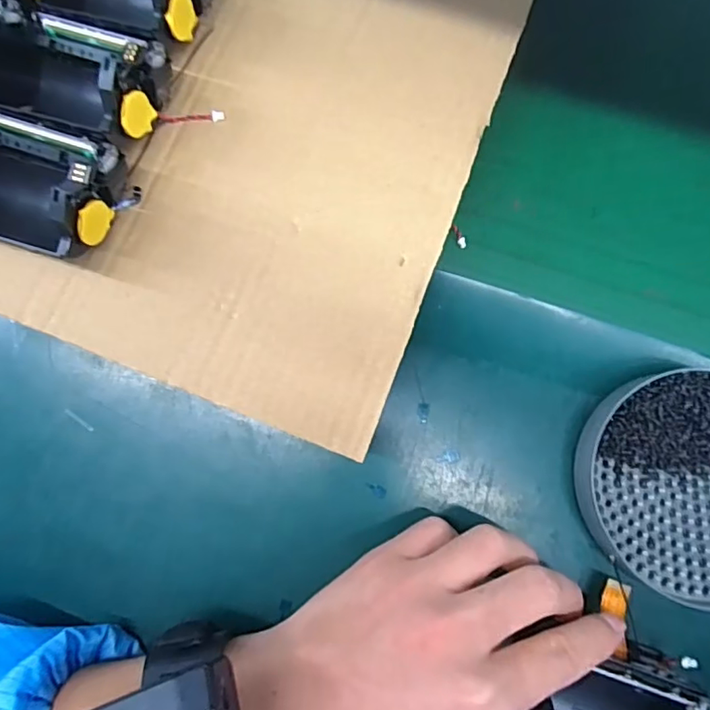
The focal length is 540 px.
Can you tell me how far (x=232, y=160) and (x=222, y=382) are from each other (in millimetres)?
110

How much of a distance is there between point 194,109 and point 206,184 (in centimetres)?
4.2

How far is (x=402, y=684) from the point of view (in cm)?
21.7

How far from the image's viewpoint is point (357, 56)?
0.885ft

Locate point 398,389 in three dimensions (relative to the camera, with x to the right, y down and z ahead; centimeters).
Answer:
(2.3, 1.8, 29.6)

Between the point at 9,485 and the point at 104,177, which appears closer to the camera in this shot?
the point at 104,177

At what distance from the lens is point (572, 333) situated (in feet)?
1.002

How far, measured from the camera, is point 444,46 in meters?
0.275

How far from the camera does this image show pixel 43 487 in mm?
279

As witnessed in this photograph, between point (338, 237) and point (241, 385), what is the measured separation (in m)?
0.083

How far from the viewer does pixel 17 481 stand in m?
0.279

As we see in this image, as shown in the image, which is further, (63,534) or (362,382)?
(63,534)

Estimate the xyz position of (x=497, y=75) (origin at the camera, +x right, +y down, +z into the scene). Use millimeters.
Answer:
(72, -144, 275)

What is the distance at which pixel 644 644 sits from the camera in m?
0.291

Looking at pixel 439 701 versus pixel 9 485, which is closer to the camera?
pixel 439 701

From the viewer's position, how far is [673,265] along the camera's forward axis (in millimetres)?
327

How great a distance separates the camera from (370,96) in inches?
10.50

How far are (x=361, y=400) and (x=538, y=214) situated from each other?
0.561ft

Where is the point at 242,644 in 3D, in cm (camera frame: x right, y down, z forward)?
(-5.1, 12.9, 24.4)

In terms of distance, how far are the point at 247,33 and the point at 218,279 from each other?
0.136m

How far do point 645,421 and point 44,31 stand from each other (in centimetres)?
35.2

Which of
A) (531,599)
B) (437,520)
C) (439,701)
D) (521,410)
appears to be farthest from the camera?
(521,410)

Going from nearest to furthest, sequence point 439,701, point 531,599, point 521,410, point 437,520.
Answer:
point 439,701 → point 531,599 → point 437,520 → point 521,410
